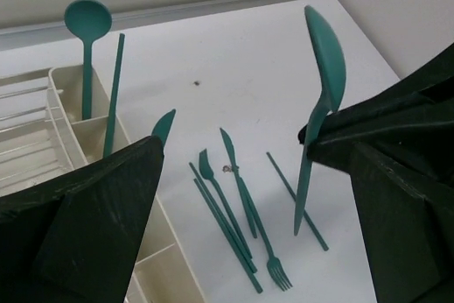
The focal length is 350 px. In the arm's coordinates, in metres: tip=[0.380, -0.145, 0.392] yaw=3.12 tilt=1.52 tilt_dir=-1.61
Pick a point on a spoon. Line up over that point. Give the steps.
Spoon: pixel (87, 17)
Where the gripper would land: (161, 257)
Offset right in the image ≈ -0.120 m
Offset up in the image ≈ 0.189 m
Image right, in the arm's axes = (cos(yaw), sin(yaw)) = (cos(3.12), sin(3.12)) = (-1.000, 0.022)
Image up, in the arm's axes = (-sin(yaw), cos(yaw)) = (-0.022, -1.000)
Move = offset right × image right + offset up × image up = -0.120 × (-1.000, 0.022) + 0.189 × (-0.022, -1.000) = (0.116, -0.192) m
Goal = tip + move = (0.380, -0.145) + (0.116, -0.192) = (0.496, -0.337) m
Distance to move = √(0.116² + (-0.192)²) = 0.224 m
Lined up before moving (within 0.02 m)? 0.224 ≥ 0.02, so no
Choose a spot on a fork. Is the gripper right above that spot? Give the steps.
Fork: pixel (274, 266)
Where the gripper would land: (161, 257)
Offset right in the image ≈ 0.185 m
Offset up in the image ≈ 0.037 m (measured in the arm's xy plane; from this camera angle, the point appears below the landing spot)
Image right, in the arm's axes = (cos(yaw), sin(yaw)) = (cos(3.12), sin(3.12)) = (-1.000, 0.022)
Image up, in the arm's axes = (-sin(yaw), cos(yaw)) = (-0.022, -1.000)
Move = offset right × image right + offset up × image up = 0.185 × (-1.000, 0.022) + 0.037 × (-0.022, -1.000) = (-0.186, -0.033) m
Goal = tip + move = (0.380, -0.145) + (-0.186, -0.033) = (0.194, -0.178) m
Distance to move = √((-0.186)² + (-0.033)²) = 0.189 m
Lined up (within 0.02 m)? 0.189 ≥ 0.02, so no
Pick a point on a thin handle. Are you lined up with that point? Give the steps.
Thin handle: pixel (87, 45)
Where the gripper would land: (161, 257)
Offset right in the image ≈ -0.117 m
Offset up in the image ≈ 0.179 m
Image right, in the arm's axes = (cos(yaw), sin(yaw)) = (cos(3.12), sin(3.12)) = (-1.000, 0.022)
Image up, in the arm's axes = (-sin(yaw), cos(yaw)) = (-0.022, -1.000)
Move = offset right × image right + offset up × image up = -0.117 × (-1.000, 0.022) + 0.179 × (-0.022, -1.000) = (0.113, -0.182) m
Goal = tip + move = (0.380, -0.145) + (0.113, -0.182) = (0.493, -0.327) m
Distance to move = √(0.113² + (-0.182)²) = 0.214 m
Lined up (within 0.02 m)? 0.214 ≥ 0.02, so no
